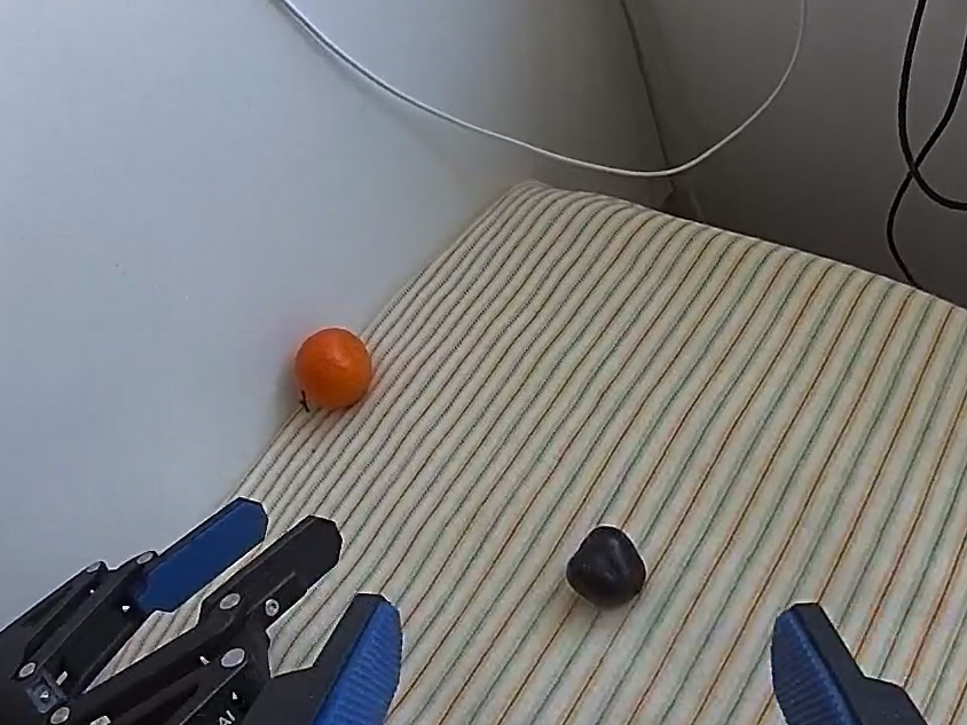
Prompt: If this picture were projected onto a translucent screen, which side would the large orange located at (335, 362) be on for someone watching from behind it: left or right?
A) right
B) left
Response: A)

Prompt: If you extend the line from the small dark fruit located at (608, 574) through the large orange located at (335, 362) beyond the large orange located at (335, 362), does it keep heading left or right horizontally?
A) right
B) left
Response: B)

